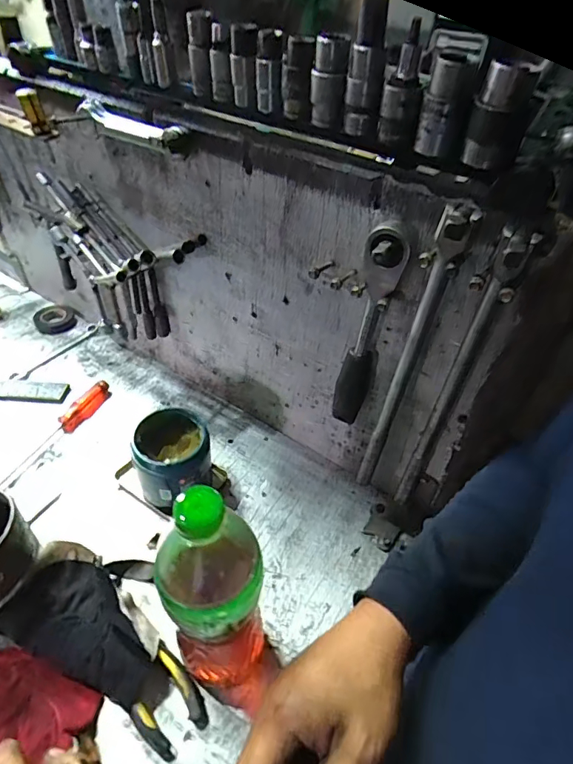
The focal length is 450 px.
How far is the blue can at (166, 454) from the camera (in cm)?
56.6
